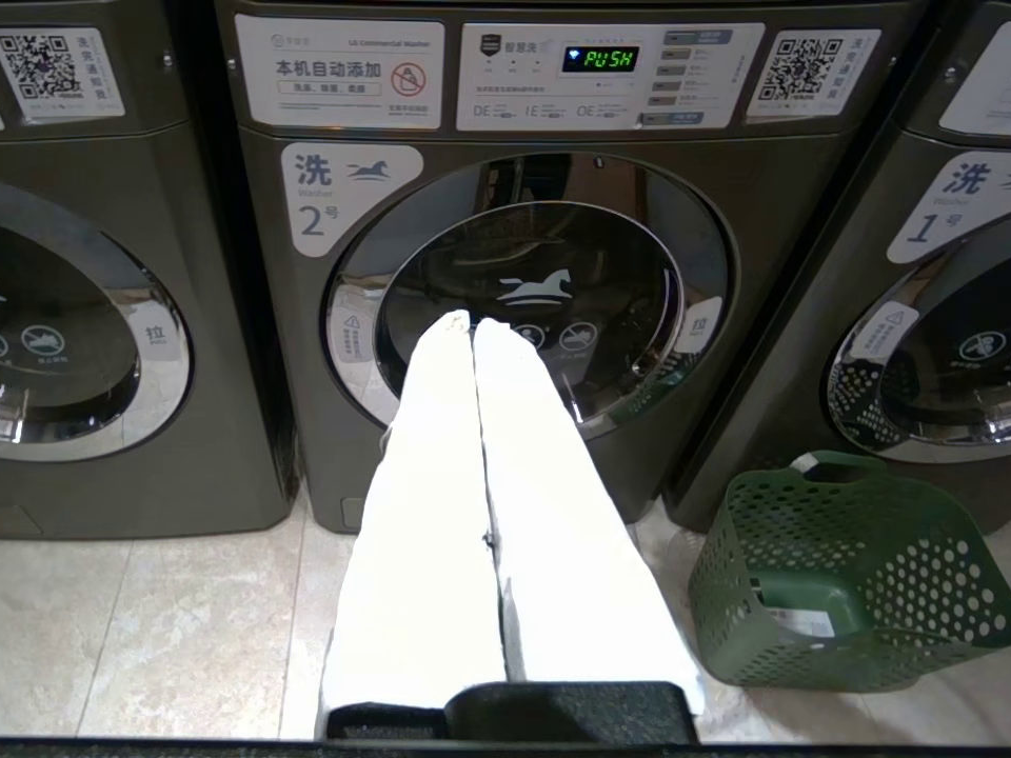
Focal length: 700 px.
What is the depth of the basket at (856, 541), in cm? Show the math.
Real size ≈ 40.2 cm
Edge pixels: (856, 456), (856, 692)
Size in pixels = 692 − 456 = 236 px
Depth = focal length × real size / size in pixels = 700 × 40.2 / 236 = 119.2 cm
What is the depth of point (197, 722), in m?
1.16
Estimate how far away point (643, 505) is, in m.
1.36
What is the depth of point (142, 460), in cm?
116.6
